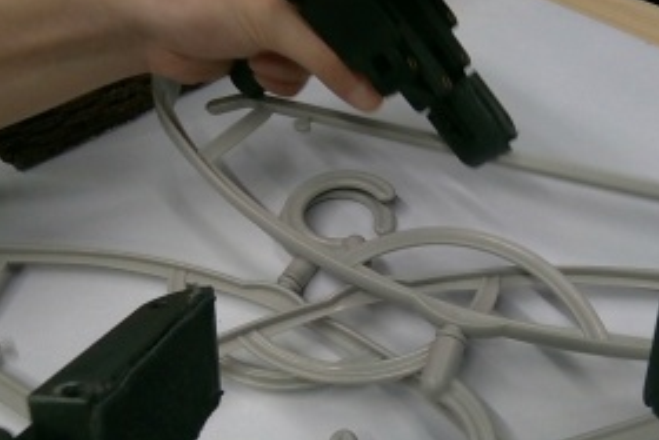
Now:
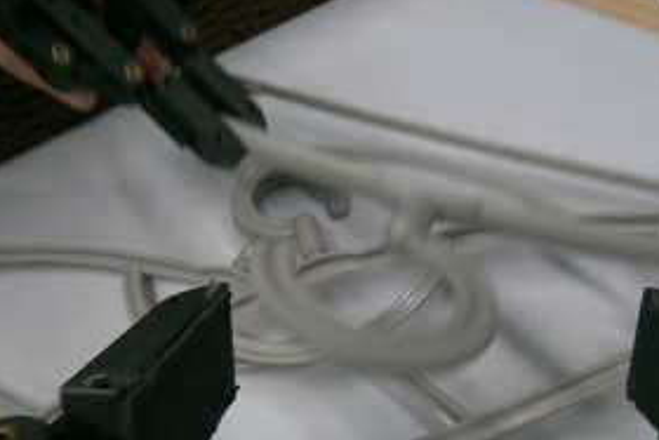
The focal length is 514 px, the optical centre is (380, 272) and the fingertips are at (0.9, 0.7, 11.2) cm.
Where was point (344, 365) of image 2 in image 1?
[389, 388]
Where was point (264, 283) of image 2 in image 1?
[308, 301]
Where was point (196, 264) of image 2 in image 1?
[240, 278]
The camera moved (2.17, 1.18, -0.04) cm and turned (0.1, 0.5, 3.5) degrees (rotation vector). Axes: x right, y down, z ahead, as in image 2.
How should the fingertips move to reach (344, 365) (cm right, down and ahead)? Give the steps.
Same point in image 1: (389, 388)
Lens distortion: small
With the camera's turn undone = (389, 388) rotated by (-0.1, -0.5, -3.5) degrees = (392, 388)
Shift in x = 392 - 344 = 48 px
Pixels from centre = 392 - 380 = 12 px
Depth = (focal length * move right - pixels from centre * move ahead) / shift = (514 * 2.17 - 12 * (-0.04)) / 48 = (1115.38 - (-0.48)) / 48 = 1115.86 / 48 = 23.2 cm
Right of the camera = (x - centre x) * depth / focal length = (344 - 380) * 23.2 / 514 = -1.6 cm
Down from the camera = (y - centre y) * depth / focal length = (365 - 272) * 23.2 / 514 = 4.2 cm
From the fingertips = (right, down, depth) - fingertips = (-1.6, 4.2, 23.2) - (0.9, 0.7, 11.2) = (-2.5, 3.5, 12.0) cm
If I closed now, would that point be between the fingertips? no
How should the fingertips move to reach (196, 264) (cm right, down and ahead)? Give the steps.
Same point in image 1: (240, 278)
Lens distortion: small
With the camera's turn undone = (240, 278) rotated by (-0.1, -0.5, -3.5) degrees = (236, 288)
Shift in x = 236 - 196 = 40 px
Pixels from centre = 236 - 380 = -144 px
Depth = (focal length * move right - pixels from centre * move ahead) / shift = (514 * 2.17 - (-144) * (-0.04)) / 40 = (1115.38 - 5.76) / 40 = 1109.62 / 40 = 27.7 cm
Right of the camera = (x - centre x) * depth / focal length = (196 - 380) * 27.7 / 514 = -9.9 cm
Down from the camera = (y - centre y) * depth / focal length = (264 - 272) * 27.7 / 514 = -0.4 cm
From the fingertips = (right, down, depth) - fingertips = (-9.9, -0.4, 27.7) - (0.9, 0.7, 11.2) = (-10.8, -1.1, 16.5) cm
If I closed now, would that point be between the fingertips? no
